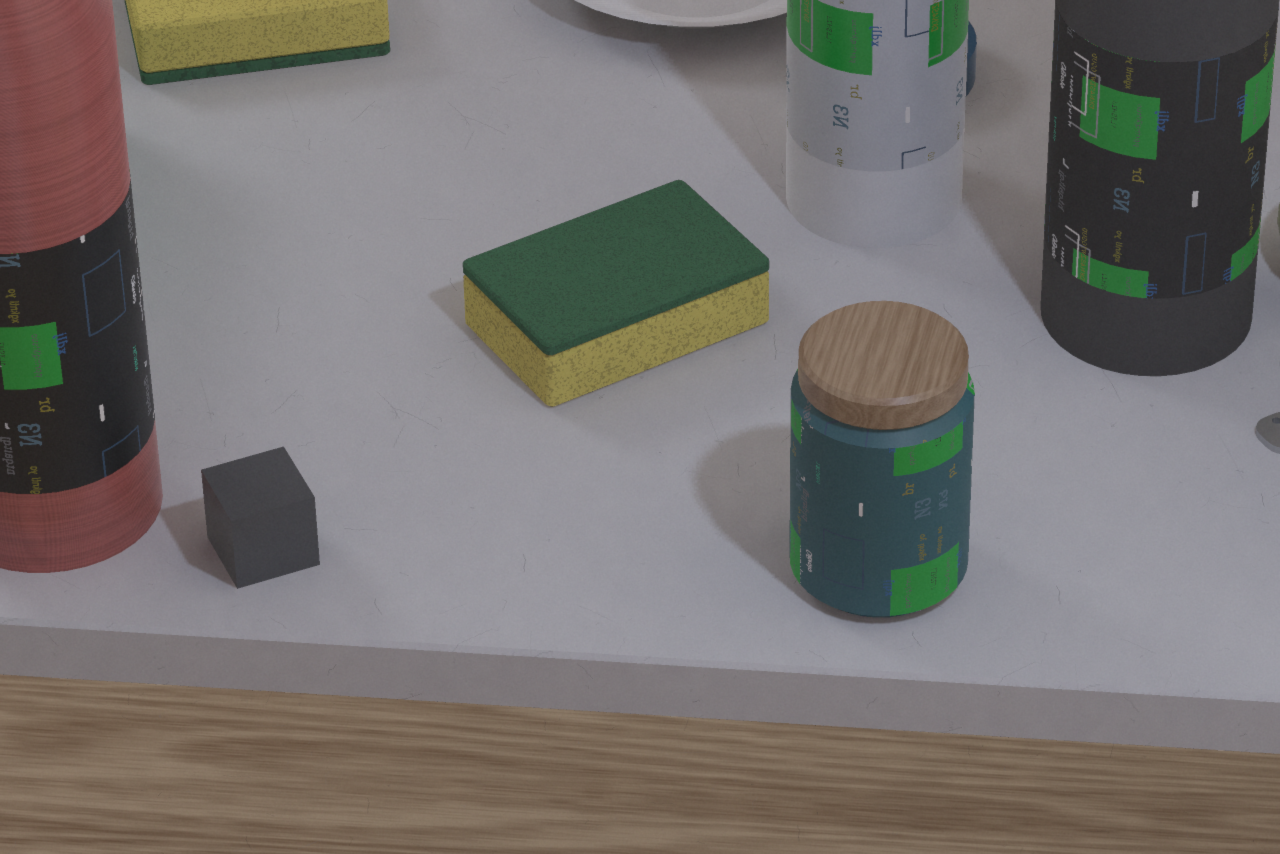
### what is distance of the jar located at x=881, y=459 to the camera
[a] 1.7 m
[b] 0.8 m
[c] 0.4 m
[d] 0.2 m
a

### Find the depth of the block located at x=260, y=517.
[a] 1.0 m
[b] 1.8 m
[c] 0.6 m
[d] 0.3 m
b

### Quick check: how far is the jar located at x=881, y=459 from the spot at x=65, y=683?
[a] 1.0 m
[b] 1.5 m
b

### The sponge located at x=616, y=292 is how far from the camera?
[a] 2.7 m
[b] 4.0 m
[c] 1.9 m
c

